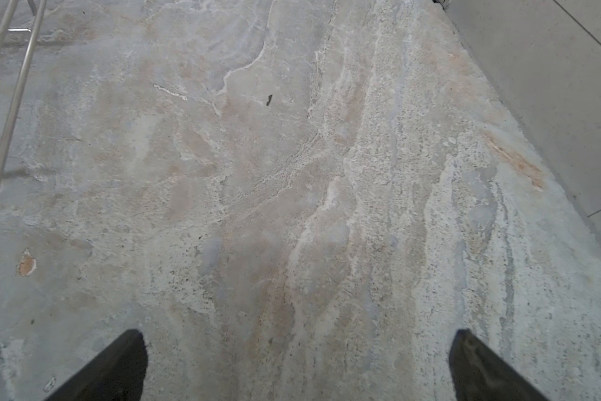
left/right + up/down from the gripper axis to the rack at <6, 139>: left 16cm and up 2cm
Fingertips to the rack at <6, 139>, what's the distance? 19cm
